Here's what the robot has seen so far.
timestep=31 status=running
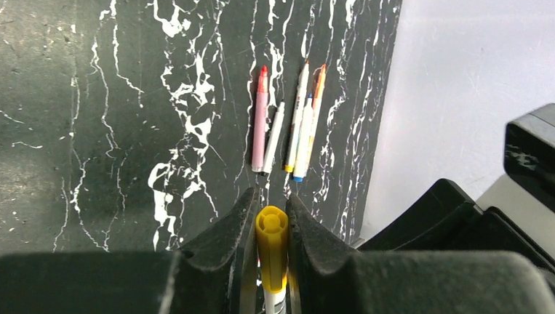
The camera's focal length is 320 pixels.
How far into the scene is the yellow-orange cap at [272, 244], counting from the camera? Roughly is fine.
About 11 centimetres
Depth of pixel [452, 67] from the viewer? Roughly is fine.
About 62 centimetres
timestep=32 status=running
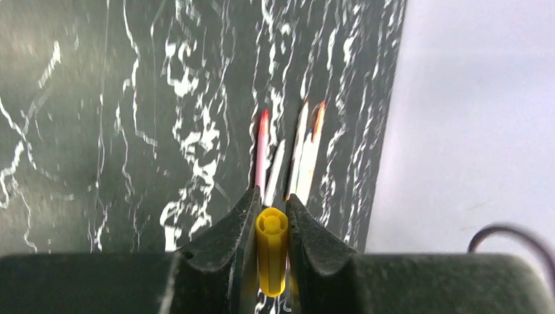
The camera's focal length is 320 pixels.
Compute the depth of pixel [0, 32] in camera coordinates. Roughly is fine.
About 16 centimetres
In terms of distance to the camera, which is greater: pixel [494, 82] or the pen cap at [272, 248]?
Pixel [494, 82]
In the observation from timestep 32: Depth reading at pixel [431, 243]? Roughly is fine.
About 67 centimetres
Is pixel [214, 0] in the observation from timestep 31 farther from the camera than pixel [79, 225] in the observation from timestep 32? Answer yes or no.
Yes
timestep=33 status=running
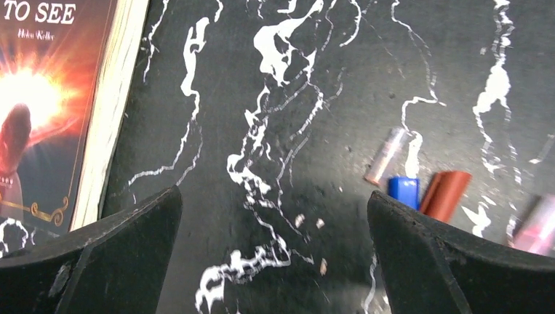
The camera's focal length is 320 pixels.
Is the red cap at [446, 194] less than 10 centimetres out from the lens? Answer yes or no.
No
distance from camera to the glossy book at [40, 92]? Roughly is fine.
About 21 centimetres
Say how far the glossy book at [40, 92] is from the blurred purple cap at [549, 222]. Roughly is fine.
About 31 centimetres
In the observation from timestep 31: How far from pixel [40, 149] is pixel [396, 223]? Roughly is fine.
About 21 centimetres
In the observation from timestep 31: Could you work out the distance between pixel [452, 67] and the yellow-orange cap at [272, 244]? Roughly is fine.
About 65 centimetres
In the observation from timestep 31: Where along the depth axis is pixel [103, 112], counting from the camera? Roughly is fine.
About 19 centimetres
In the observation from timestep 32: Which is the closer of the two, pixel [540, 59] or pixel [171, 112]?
Pixel [171, 112]
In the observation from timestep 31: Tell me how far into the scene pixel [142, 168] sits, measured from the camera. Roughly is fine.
About 22 centimetres
